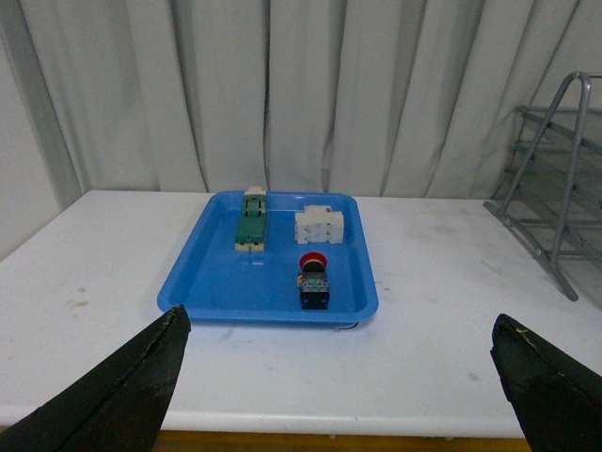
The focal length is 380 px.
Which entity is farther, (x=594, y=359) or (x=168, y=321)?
(x=594, y=359)

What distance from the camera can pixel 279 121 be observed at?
2.151 ft

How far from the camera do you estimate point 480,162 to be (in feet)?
2.30

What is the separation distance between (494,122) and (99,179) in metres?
0.74

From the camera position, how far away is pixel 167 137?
673 mm

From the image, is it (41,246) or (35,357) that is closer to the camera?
(35,357)

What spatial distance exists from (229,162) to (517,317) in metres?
0.53

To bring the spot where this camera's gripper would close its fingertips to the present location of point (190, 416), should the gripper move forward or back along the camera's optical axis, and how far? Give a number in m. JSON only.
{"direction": "forward", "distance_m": 0.252}

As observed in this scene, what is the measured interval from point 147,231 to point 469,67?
1.961ft

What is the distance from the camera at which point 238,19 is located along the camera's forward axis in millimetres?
560

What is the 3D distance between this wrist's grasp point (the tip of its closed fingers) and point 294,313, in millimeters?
343

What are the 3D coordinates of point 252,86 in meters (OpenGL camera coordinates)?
(-0.079, 0.240, -0.619)

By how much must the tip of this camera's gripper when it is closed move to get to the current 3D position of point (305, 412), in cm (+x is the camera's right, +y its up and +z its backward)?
(-0.5, -15.2, -25.7)

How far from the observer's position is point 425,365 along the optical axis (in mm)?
408

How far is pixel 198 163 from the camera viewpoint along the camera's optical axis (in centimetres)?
71.5

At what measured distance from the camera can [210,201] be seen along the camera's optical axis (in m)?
0.66

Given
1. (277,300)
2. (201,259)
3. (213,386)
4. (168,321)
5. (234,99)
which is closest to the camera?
(168,321)

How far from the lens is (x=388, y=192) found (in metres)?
0.76

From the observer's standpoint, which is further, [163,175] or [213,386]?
[163,175]

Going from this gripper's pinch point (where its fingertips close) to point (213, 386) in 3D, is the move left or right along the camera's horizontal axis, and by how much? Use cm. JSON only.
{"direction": "left", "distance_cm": 9.8}

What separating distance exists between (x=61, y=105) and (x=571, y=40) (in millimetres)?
843

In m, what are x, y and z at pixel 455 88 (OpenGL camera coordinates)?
(0.264, 0.244, -0.636)

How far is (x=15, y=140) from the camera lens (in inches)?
23.00

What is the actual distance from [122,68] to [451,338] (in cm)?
63.8

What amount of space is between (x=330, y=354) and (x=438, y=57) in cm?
49.0

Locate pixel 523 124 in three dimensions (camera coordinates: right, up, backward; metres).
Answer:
(0.394, 0.189, -0.658)

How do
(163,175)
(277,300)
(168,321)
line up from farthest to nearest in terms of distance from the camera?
(163,175)
(277,300)
(168,321)
